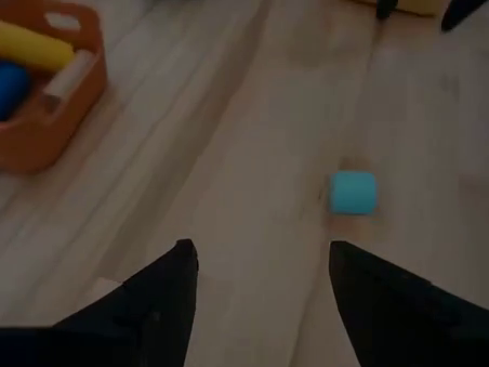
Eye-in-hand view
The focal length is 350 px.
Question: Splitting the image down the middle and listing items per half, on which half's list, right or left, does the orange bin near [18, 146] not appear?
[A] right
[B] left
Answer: A

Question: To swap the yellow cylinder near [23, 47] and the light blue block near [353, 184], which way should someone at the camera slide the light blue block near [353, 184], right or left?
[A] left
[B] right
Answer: A

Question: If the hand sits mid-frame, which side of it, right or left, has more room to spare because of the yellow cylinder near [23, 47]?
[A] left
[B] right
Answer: B

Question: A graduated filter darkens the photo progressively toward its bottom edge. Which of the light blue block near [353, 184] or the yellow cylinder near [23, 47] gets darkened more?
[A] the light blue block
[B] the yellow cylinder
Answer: A

